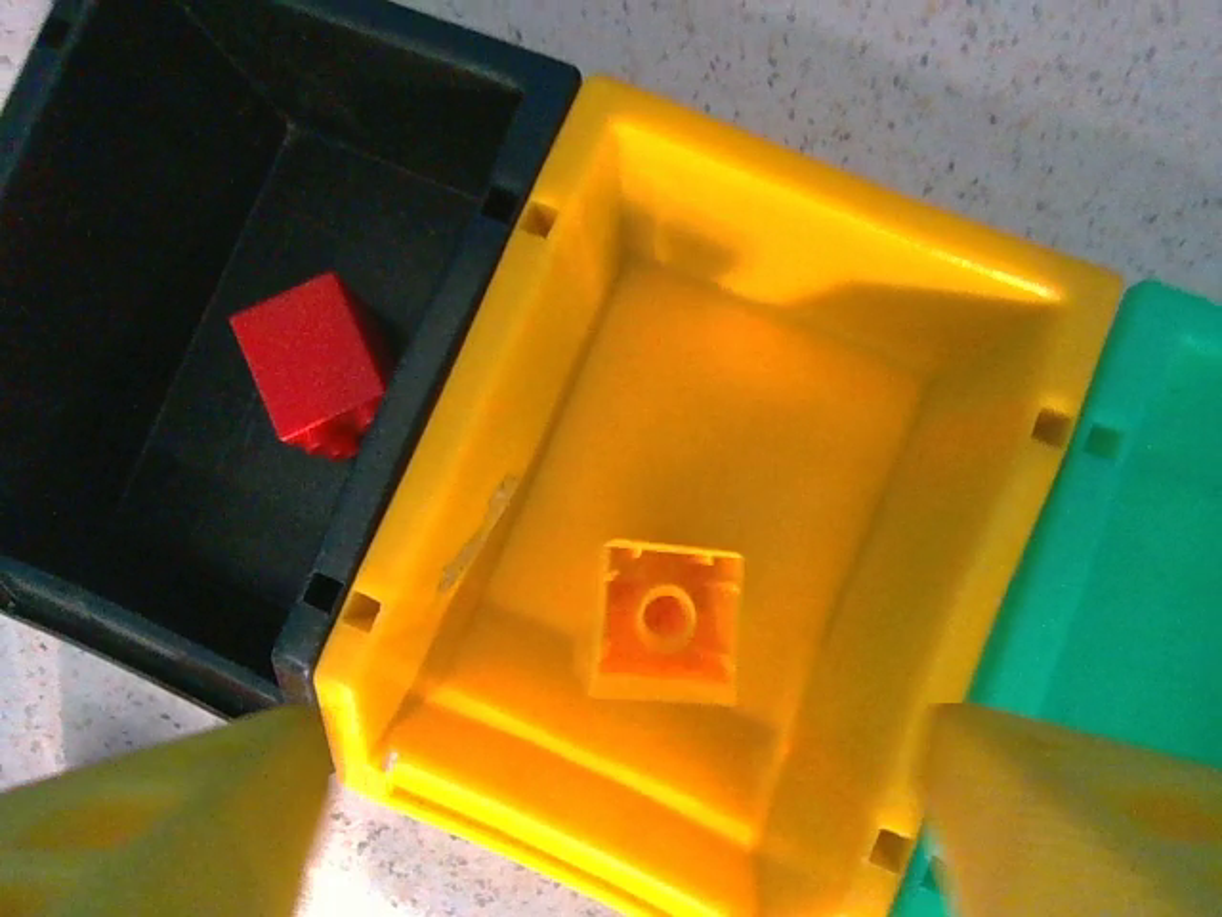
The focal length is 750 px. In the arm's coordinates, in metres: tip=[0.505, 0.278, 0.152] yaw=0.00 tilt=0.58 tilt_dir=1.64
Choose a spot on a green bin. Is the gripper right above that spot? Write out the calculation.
Green bin: pixel (1127, 575)
Spot straight below the gripper: (642, 647)
Gap right in the picture ≈ 0.141 m
Gap up in the picture ≈ 0.015 m
Picture right, in the arm's axes = (cos(yaw), sin(yaw)) = (cos(0.00), sin(0.00)) = (1.000, 0.000)
Picture up, in the arm's axes = (-sin(yaw), cos(yaw)) = (0.000, 1.000)
Move = gap right × picture right + gap up × picture up = 0.141 × (1.000, 0.000) + 0.015 × (0.000, 1.000) = (0.141, 0.015) m
Target = tip + move = (0.505, 0.278) + (0.141, 0.015) = (0.646, 0.293) m
Distance to move = √(0.141² + 0.015²) = 0.142 m
Lined up (within 0.02 m)? 0.142 ≥ 0.02, so no
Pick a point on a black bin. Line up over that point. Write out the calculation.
Black bin: pixel (115, 191)
Spot straight below the gripper: (642, 647)
Gap right in the picture ≈ -0.134 m
Gap up in the picture ≈ 0.117 m
Picture right, in the arm's axes = (cos(yaw), sin(yaw)) = (cos(0.00), sin(0.00)) = (1.000, 0.000)
Picture up, in the arm's axes = (-sin(yaw), cos(yaw)) = (0.000, 1.000)
Move = gap right × picture right + gap up × picture up = -0.134 × (1.000, 0.000) + 0.117 × (0.000, 1.000) = (-0.134, 0.117) m
Target = tip + move = (0.505, 0.278) + (-0.134, 0.117) = (0.371, 0.395) m
Distance to move = √((-0.134)² + 0.117²) = 0.178 m
Already lined up (within 0.02 m)? 0.178 ≥ 0.02, so no
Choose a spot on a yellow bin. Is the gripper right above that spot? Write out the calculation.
Yellow bin: pixel (821, 251)
Spot straight below the gripper: (642, 647)
Gap right in the picture ≈ 0.043 m
Gap up in the picture ≈ 0.091 m
Picture right, in the arm's axes = (cos(yaw), sin(yaw)) = (cos(0.00), sin(0.00)) = (1.000, 0.000)
Picture up, in the arm's axes = (-sin(yaw), cos(yaw)) = (0.000, 1.000)
Move = gap right × picture right + gap up × picture up = 0.043 × (1.000, 0.000) + 0.091 × (0.000, 1.000) = (0.043, 0.091) m
Target = tip + move = (0.505, 0.278) + (0.043, 0.091) = (0.548, 0.369) m
Distance to move = √(0.043² + 0.091²) = 0.101 m
Lined up (within 0.02 m)? 0.101 ≥ 0.02, so no
